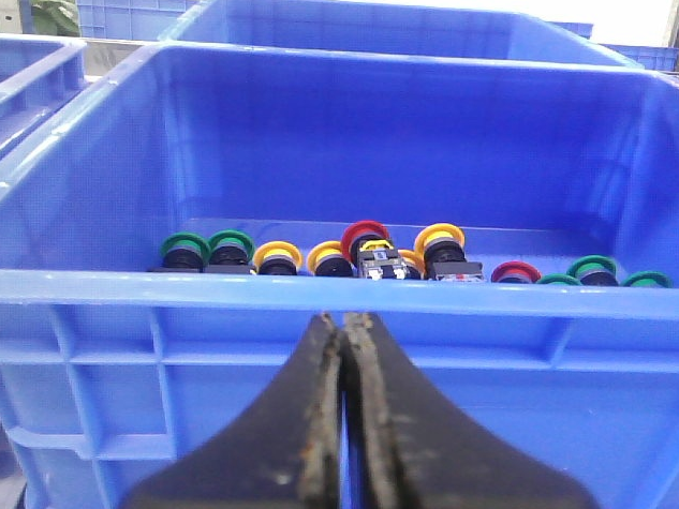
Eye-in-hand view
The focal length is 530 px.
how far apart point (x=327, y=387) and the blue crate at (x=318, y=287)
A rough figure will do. 8 cm.
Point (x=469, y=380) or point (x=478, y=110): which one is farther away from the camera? Point (x=478, y=110).
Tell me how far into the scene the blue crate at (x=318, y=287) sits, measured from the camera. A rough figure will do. 17 cm.
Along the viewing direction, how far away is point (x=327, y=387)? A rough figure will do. 8 cm.
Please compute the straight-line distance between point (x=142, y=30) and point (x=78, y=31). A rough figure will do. 14 cm.
